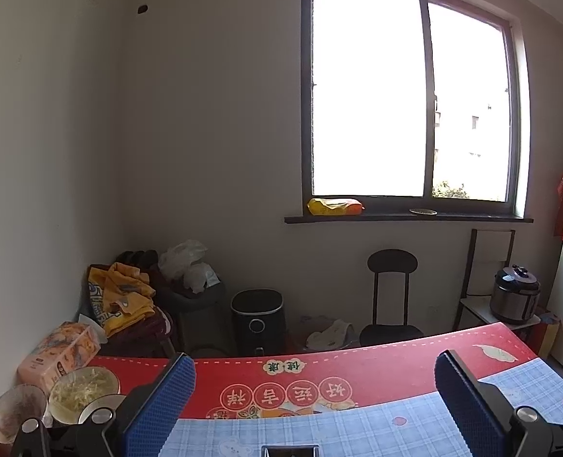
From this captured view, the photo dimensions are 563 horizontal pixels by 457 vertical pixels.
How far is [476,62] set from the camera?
1337 mm

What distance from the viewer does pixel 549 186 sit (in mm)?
1358

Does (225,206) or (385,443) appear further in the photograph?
(225,206)

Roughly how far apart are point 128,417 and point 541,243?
226.8 cm

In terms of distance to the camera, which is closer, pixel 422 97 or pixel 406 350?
pixel 406 350

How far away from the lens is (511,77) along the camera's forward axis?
131.7 centimetres

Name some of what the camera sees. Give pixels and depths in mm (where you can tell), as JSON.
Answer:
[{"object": "two-pane window", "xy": [412, 106]}, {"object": "red mat", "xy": [363, 376], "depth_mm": 601}]

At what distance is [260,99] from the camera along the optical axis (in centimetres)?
123.3

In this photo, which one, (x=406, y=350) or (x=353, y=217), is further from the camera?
(x=353, y=217)

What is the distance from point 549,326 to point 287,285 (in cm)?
169.9

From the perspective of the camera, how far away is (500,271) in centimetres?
126.3

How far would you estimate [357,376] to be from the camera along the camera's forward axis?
0.60 metres

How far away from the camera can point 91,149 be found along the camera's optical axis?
38.24 inches

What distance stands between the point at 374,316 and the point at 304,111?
1.03 m

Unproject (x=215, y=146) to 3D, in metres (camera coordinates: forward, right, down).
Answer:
(1.264, -0.293, -0.366)

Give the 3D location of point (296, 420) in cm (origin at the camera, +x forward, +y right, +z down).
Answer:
(49.1, 2.2, 36.9)

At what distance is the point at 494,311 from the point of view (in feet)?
4.11

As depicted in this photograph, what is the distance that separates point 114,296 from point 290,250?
0.79 metres
